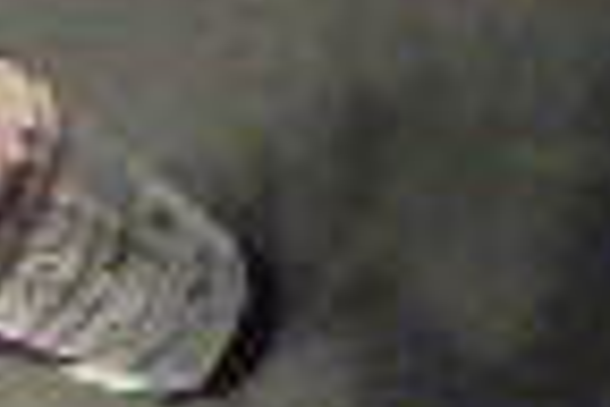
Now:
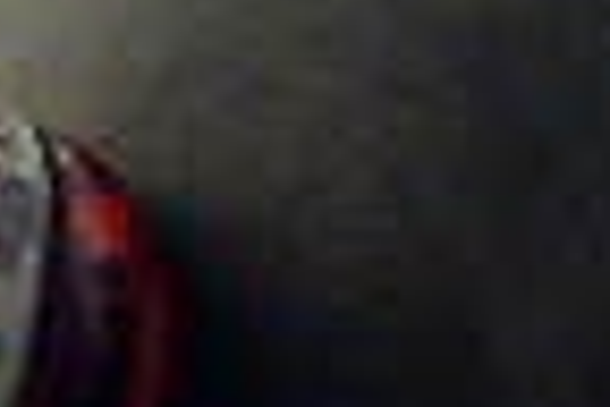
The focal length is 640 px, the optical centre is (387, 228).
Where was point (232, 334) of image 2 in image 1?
[276, 295]
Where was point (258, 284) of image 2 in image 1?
[286, 277]
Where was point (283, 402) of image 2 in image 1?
[296, 317]
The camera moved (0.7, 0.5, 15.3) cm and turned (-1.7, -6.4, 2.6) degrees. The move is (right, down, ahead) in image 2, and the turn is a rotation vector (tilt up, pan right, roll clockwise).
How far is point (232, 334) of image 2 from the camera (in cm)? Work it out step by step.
In image 1: (276, 295)
Lens distortion: small
Without the rotation = (276, 295) rotated by (1.7, 6.4, -2.6) degrees = (351, 278)
Disparity in x = 351 - 232 = 119 px
Pixels from centre = 351 - 387 = -36 px
Depth = (focal length · move right - pixels from centre · move ahead) / disparity = (640 · 0.7 - (-36) · 15.3) / 119 = (448 - (-550.8)) / 119 = 998.8 / 119 = 8.4 cm
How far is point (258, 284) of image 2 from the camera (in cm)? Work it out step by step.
In image 1: (286, 277)
Lens distortion: small
Without the rotation = (286, 277) rotated by (1.7, 6.4, -2.6) degrees = (360, 260)
Disparity in x = 360 - 258 = 102 px
Pixels from centre = 360 - 387 = -27 px
Depth = (focal length · move right - pixels from centre · move ahead) / disparity = (640 · 0.7 - (-27) · 15.3) / 102 = (448 - (-413.1)) / 102 = 861.1 / 102 = 8.4 cm
